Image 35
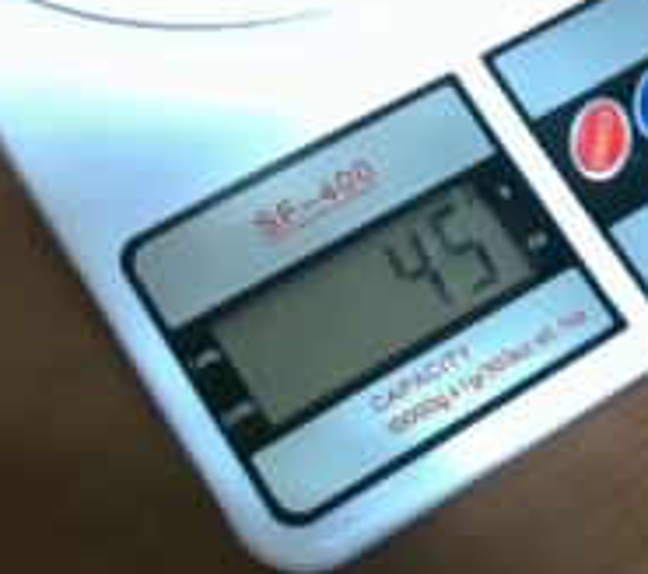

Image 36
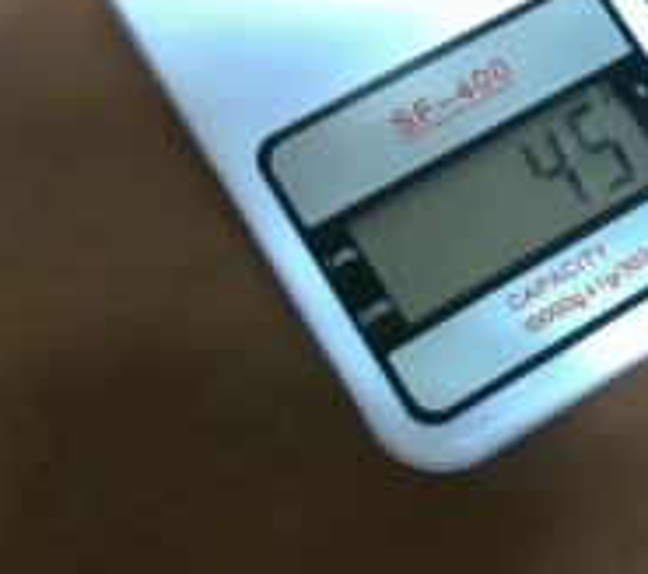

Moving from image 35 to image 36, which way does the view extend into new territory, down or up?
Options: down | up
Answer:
down
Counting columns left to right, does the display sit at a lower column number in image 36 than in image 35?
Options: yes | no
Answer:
no
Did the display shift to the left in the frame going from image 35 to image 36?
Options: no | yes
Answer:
no
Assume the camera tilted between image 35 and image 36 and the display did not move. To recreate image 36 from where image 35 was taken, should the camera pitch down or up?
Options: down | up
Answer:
down
